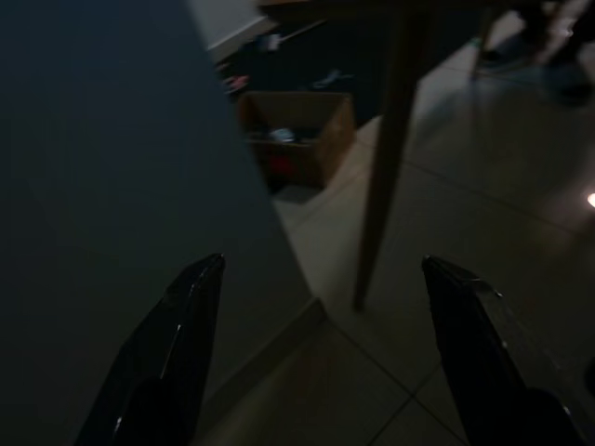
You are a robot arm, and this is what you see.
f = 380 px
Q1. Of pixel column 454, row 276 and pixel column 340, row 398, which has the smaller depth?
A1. pixel column 454, row 276

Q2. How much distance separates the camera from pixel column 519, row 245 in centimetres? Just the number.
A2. 89.1

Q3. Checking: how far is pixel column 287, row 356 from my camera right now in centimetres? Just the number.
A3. 87.2

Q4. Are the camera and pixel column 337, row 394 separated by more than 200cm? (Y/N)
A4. N

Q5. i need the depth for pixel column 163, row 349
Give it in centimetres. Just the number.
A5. 7.0

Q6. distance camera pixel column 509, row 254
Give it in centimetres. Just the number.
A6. 88.2

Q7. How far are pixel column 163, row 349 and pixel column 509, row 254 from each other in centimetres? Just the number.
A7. 95.7

